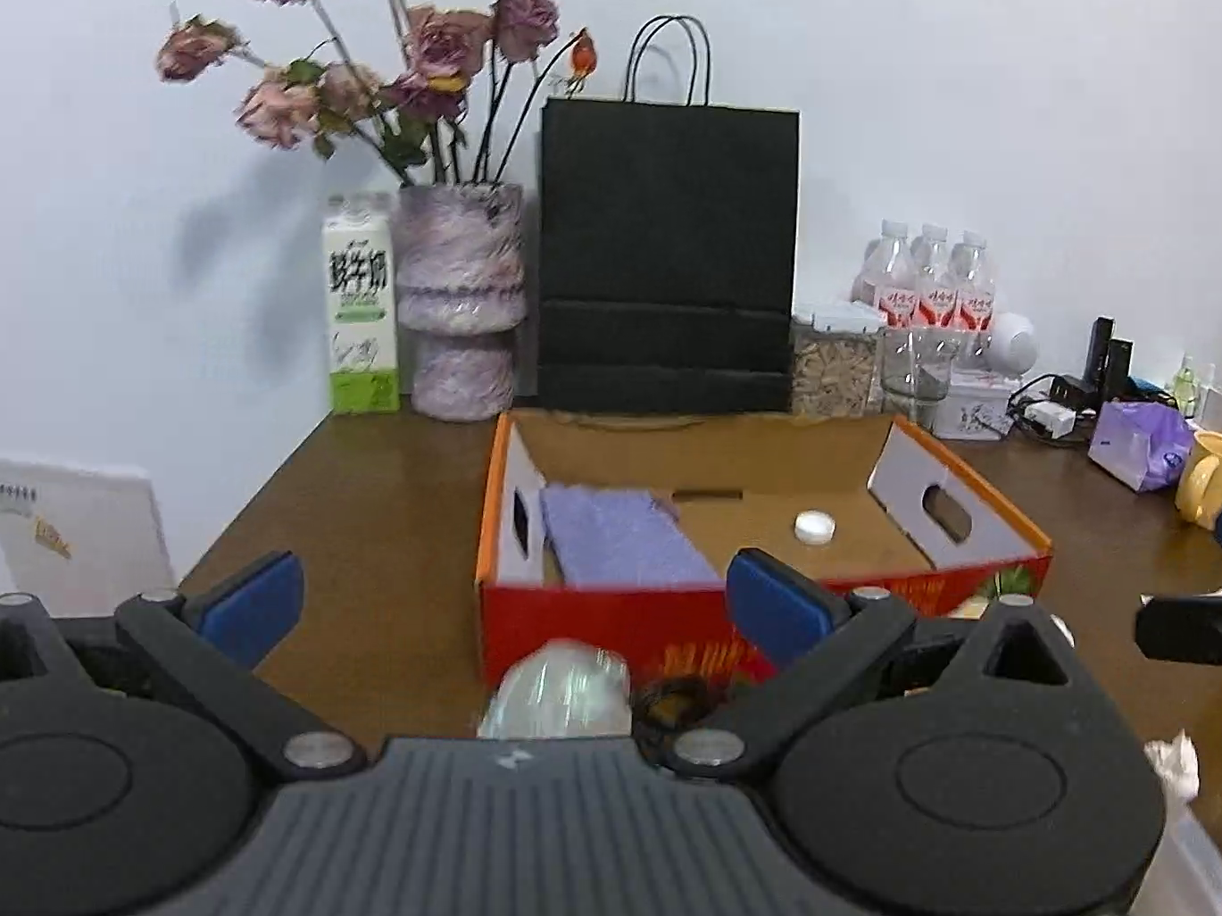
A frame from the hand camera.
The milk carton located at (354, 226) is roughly 73 mm across.
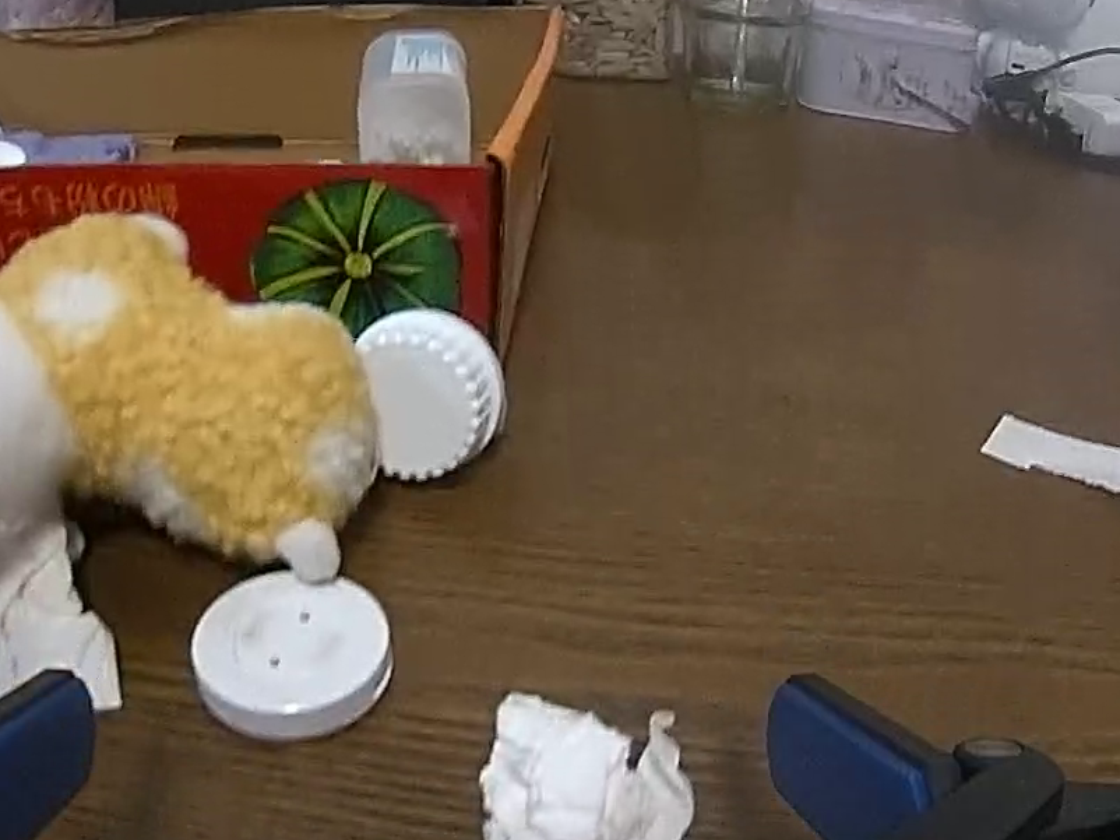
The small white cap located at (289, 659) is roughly 40 mm across.
